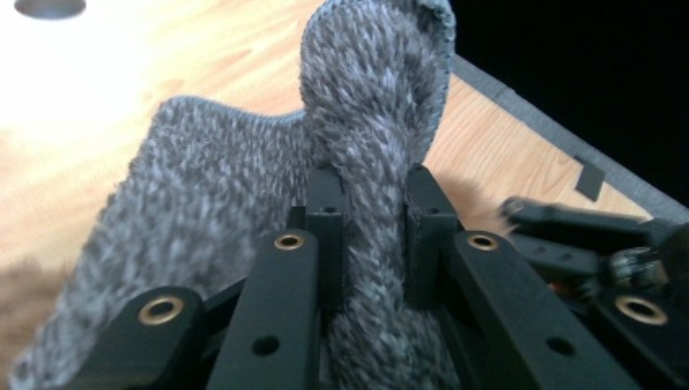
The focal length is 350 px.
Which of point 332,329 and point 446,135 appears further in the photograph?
point 446,135

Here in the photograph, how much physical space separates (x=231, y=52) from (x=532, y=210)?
0.28m

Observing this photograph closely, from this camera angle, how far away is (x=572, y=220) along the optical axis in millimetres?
142

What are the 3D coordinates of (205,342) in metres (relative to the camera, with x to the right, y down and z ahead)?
(-0.025, 0.027, 0.064)

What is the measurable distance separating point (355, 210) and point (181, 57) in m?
0.28

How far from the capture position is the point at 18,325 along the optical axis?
0.17 meters

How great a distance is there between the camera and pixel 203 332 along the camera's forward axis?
0.06 meters

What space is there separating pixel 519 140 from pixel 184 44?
0.32 m

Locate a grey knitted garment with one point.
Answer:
(246, 181)

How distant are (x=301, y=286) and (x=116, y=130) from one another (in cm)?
24.4

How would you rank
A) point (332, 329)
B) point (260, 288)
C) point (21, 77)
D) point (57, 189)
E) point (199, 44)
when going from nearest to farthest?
point (260, 288)
point (332, 329)
point (57, 189)
point (21, 77)
point (199, 44)

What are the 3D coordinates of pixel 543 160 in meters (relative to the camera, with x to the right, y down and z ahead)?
(0.188, -0.033, 0.332)

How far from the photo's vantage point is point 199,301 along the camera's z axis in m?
0.06

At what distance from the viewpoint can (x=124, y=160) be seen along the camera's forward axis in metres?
0.23

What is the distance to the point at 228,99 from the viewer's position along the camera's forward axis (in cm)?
28.3

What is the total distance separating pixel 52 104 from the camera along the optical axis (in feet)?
0.80

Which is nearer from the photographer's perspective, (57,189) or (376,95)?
(376,95)

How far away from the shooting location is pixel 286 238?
0.260 feet
